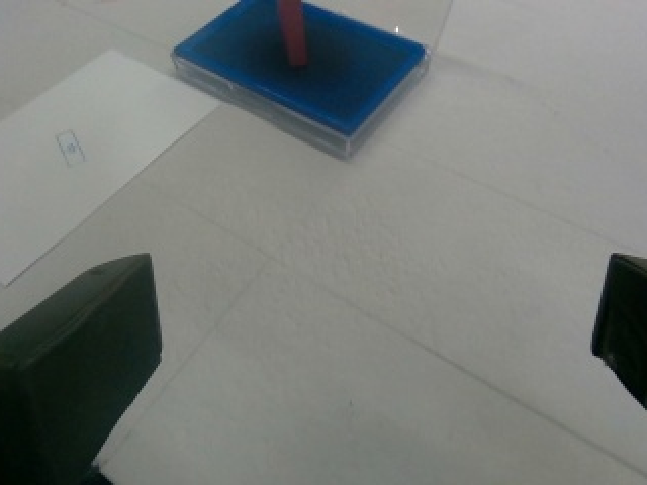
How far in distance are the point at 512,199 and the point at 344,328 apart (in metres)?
0.109

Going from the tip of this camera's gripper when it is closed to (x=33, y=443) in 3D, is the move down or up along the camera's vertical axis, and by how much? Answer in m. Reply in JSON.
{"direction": "down", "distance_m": 0.020}

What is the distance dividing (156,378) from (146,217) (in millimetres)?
85

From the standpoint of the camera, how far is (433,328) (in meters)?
0.187

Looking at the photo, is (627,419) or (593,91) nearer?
(627,419)

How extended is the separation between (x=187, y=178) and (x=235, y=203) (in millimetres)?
33

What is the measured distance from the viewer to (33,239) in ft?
0.744

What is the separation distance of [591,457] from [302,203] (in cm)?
16.3

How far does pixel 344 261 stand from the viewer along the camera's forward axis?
207 millimetres

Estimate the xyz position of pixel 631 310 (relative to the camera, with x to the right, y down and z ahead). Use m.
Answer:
(0.056, 0.012, 0.078)

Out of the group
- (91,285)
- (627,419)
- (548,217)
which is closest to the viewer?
(91,285)

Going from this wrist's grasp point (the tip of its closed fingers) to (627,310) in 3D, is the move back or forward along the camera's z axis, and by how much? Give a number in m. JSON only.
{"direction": "back", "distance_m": 0.033}

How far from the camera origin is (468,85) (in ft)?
0.869

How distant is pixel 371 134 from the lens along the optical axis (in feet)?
0.810

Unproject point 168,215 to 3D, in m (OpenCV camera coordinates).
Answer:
(-0.079, -0.014, 0.228)

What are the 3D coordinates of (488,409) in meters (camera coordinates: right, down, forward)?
(0.064, 0.065, 0.169)

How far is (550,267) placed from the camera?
19.9 centimetres

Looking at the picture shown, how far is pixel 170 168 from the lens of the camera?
0.801ft

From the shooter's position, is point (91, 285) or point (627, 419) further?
point (627, 419)

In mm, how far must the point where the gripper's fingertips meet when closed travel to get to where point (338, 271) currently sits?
92

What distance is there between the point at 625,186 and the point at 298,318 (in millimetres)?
179

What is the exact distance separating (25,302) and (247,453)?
129 mm

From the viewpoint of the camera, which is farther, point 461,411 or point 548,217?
point 548,217

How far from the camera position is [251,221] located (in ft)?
0.729

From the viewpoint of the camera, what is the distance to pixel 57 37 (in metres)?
0.317

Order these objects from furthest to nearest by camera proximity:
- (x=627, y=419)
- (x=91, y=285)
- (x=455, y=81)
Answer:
1. (x=455, y=81)
2. (x=627, y=419)
3. (x=91, y=285)

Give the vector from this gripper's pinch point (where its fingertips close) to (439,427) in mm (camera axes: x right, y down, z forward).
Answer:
(33, 65, 55)
